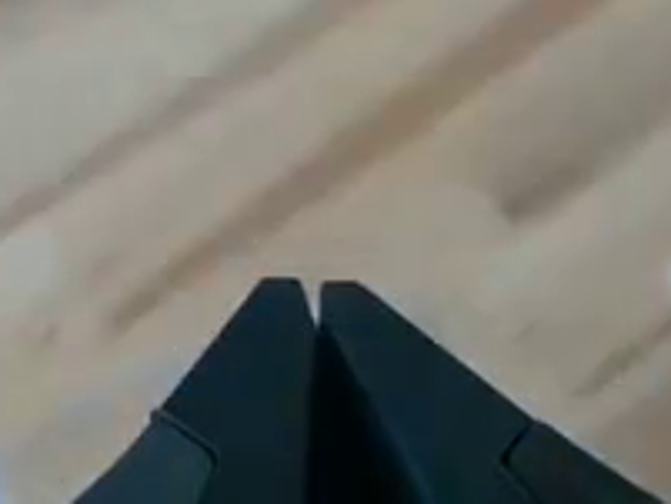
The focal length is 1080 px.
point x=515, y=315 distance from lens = 32.5 centimeters
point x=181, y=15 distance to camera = 35.4 centimeters
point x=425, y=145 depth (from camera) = 34.4 centimeters
